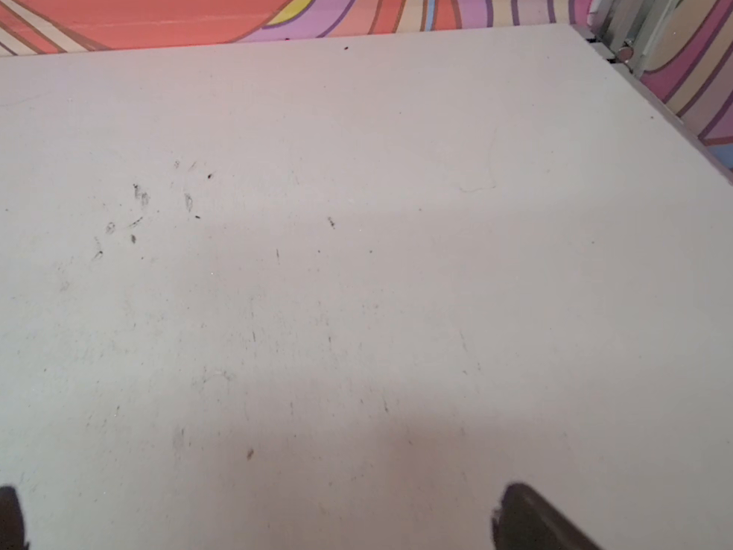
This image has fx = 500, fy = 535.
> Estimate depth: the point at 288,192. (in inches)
10.1 in.
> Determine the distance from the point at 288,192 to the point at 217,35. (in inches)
7.8 in.
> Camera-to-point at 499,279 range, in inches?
9.4 in.
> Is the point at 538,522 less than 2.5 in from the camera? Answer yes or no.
No.
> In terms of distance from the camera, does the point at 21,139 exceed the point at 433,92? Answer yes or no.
No.
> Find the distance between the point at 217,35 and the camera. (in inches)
14.7 in.
